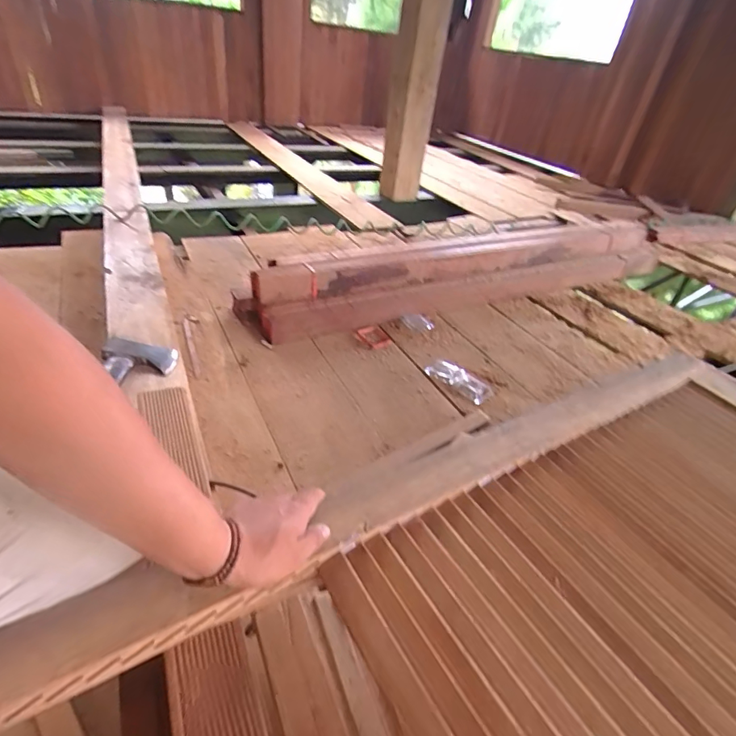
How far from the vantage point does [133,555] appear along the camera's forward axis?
398mm

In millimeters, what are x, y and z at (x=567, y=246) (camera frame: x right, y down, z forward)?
(688, -420, 1543)

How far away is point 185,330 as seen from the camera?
1.048 metres

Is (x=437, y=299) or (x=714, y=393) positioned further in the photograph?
(x=437, y=299)

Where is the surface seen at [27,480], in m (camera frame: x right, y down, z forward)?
(-0.228, 0.075, 0.297)

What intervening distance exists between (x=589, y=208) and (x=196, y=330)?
2340 mm

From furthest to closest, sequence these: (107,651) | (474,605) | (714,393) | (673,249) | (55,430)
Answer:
(673,249), (714,393), (474,605), (107,651), (55,430)

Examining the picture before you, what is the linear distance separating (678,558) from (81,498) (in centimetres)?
62.9

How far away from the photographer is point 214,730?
362 mm

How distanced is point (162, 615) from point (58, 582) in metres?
0.087

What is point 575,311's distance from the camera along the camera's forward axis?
1.378 metres

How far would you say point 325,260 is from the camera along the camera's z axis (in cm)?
113.5

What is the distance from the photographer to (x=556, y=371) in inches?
43.01

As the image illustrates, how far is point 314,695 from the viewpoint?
18.97 inches

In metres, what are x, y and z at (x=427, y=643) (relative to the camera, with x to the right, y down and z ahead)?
(0.054, 0.249, 0.402)

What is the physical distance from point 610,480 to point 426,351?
56.9cm

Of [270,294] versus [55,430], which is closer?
[55,430]

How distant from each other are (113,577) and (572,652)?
0.424 m

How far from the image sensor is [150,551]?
34.6 centimetres

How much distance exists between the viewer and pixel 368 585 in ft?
1.429

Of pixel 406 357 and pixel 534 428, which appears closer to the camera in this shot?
pixel 534 428

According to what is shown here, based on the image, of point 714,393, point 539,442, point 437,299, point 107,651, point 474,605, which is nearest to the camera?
point 107,651

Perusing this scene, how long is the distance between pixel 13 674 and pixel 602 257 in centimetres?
174.1
